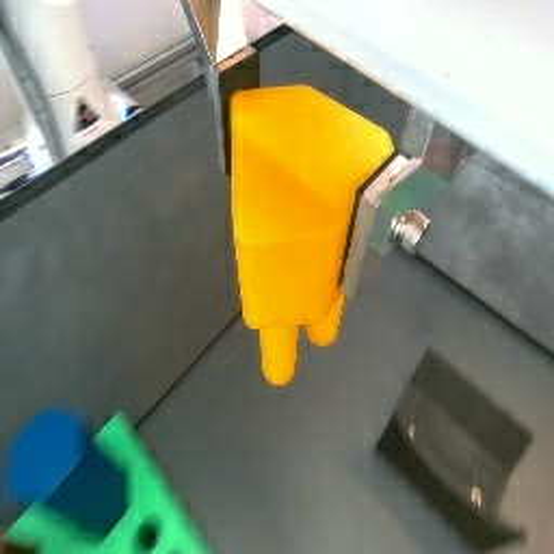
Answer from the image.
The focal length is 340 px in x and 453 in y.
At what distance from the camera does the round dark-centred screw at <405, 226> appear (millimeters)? Approximately 107 millimeters.
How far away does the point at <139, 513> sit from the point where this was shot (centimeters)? About 30.2 centimeters.
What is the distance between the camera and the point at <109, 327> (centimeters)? I'd say 36.7 centimeters.
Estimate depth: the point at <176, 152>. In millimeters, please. It's 406 millimeters away.
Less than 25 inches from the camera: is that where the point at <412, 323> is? Yep
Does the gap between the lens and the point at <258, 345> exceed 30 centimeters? Yep
